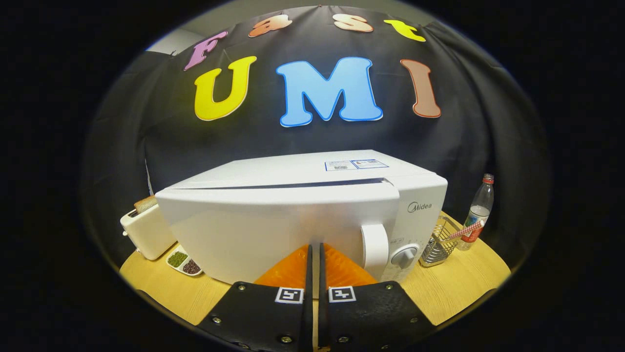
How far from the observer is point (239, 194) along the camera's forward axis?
0.433ft

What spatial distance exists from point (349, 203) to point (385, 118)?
18.76 inches

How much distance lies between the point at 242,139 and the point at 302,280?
0.557 meters

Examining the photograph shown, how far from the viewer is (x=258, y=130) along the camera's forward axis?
504 mm

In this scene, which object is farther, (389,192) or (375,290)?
(389,192)

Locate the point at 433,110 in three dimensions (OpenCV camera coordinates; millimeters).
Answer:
(434, -308, 416)

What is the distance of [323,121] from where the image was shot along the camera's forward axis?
0.489 metres

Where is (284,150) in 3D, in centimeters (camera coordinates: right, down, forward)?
(-10.9, -12.4, 52.4)

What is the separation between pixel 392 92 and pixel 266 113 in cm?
44.6

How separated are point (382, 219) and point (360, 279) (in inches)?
2.45

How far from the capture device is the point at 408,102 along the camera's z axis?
0.427 metres

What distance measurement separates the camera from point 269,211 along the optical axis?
0.127 metres

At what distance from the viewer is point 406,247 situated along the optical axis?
0.152 metres

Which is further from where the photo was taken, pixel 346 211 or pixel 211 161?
pixel 211 161

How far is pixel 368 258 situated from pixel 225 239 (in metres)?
0.148

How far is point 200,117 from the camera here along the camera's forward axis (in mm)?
476

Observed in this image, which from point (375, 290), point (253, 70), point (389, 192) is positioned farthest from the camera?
point (253, 70)

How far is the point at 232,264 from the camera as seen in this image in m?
0.172

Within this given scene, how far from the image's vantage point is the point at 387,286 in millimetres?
63

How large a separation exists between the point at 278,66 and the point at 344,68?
24.2cm

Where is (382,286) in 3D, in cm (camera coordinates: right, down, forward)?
(3.6, 6.5, 6.4)

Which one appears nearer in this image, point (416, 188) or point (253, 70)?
point (416, 188)

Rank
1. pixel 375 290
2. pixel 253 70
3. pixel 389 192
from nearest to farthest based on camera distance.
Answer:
pixel 375 290 < pixel 389 192 < pixel 253 70
